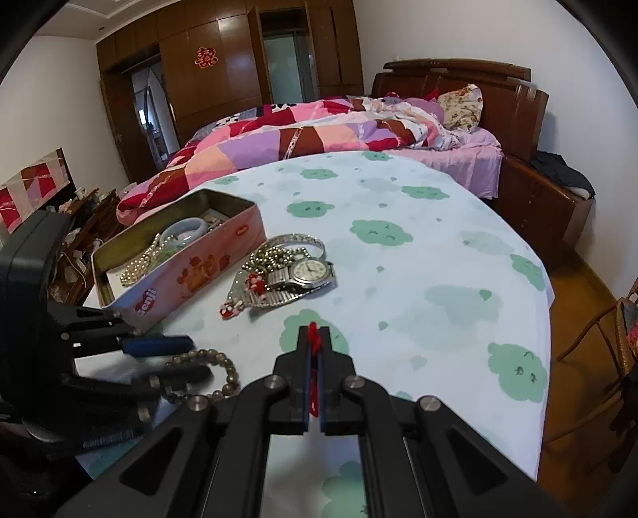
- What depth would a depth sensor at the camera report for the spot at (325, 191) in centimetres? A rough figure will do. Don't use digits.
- thirty-five centimetres
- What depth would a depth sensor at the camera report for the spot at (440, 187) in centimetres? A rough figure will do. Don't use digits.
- thirty-two centimetres
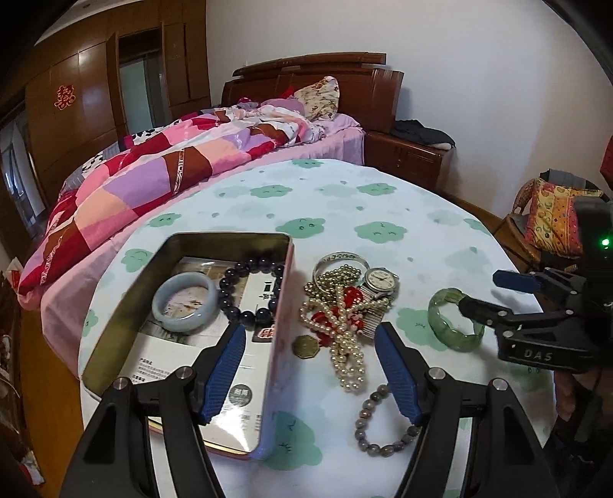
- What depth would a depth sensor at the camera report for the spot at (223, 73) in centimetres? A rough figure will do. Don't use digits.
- two hundred eighteen centimetres
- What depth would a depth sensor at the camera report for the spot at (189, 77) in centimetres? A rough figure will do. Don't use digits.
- two hundred thirteen centimetres
